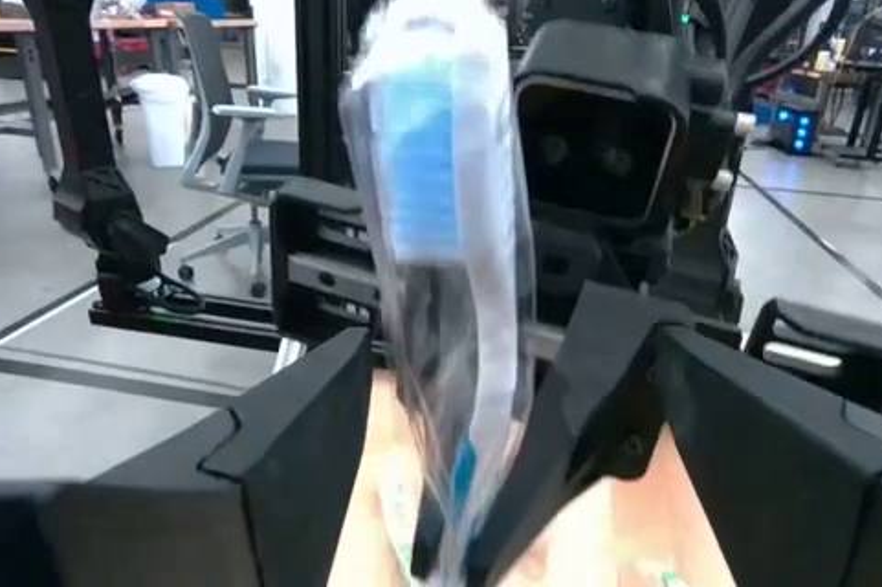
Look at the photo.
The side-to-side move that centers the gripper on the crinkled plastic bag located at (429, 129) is 16 millimetres to the left.
